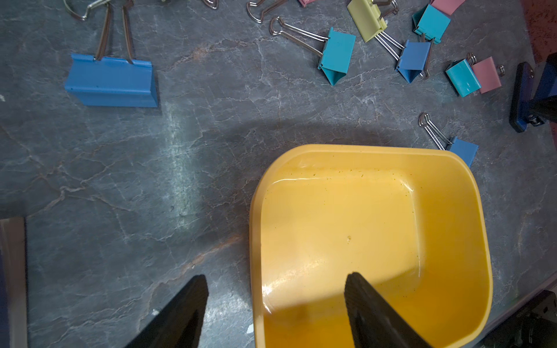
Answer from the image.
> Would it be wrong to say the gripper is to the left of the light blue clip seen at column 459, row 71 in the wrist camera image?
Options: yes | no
no
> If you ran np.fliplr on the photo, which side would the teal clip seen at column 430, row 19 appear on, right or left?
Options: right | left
left
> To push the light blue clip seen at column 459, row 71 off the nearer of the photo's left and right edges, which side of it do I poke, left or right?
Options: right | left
left
